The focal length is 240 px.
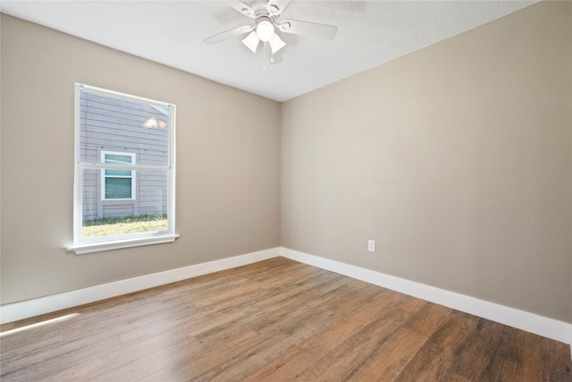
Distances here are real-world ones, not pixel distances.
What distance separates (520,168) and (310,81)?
2276 millimetres

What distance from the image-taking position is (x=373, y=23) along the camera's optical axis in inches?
78.4

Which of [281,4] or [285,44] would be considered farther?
[285,44]

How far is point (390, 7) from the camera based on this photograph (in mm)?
1812

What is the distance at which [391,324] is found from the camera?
6.37ft

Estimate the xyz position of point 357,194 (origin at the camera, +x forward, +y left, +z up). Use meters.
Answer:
(2.90, -0.85, -0.04)

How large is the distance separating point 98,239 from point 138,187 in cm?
62

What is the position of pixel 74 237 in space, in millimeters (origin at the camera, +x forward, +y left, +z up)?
(2213, 1921, -422)

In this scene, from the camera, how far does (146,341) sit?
170 cm

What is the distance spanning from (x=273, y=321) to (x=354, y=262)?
1336 millimetres

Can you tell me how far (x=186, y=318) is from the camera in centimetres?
201

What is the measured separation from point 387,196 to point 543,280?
130 centimetres

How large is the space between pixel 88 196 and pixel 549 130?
12.6 feet

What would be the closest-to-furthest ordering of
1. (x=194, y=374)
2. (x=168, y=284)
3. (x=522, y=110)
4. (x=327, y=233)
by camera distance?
(x=194, y=374) < (x=522, y=110) < (x=168, y=284) < (x=327, y=233)

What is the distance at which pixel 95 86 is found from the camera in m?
2.29

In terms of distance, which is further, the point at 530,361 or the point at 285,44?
the point at 285,44

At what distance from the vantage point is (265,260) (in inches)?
141

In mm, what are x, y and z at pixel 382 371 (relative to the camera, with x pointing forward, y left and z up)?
(1442, -574, -1069)

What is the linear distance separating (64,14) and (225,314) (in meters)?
2.74

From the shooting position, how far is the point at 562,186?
170 centimetres

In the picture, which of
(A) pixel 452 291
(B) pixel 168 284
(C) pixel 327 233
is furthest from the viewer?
(C) pixel 327 233

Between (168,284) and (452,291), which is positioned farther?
(168,284)

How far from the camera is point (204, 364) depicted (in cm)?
149
